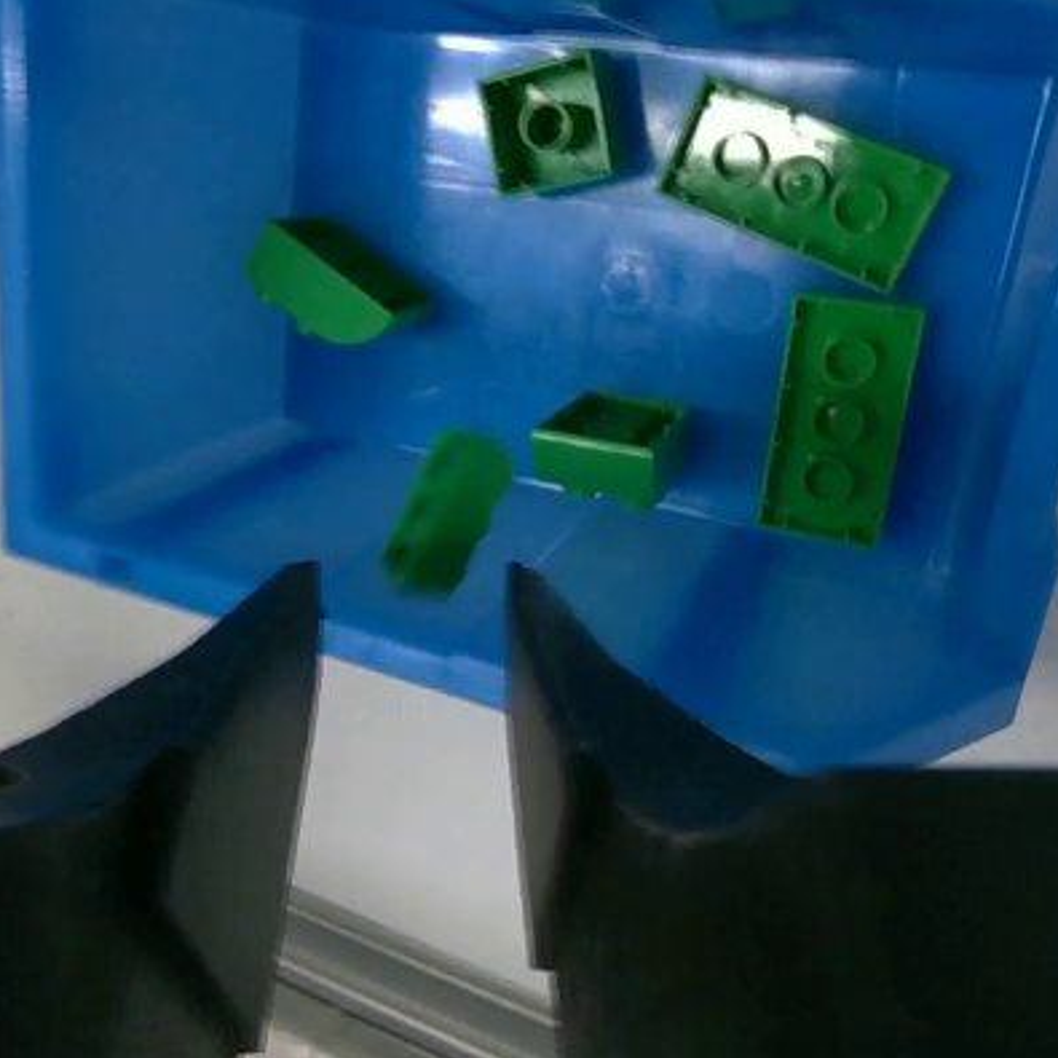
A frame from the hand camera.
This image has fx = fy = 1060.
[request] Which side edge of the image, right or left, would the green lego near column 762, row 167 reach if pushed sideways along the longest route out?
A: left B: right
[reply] A
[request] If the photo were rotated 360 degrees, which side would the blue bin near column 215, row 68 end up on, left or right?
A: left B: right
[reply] A
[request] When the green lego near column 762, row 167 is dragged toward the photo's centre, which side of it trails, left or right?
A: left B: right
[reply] B
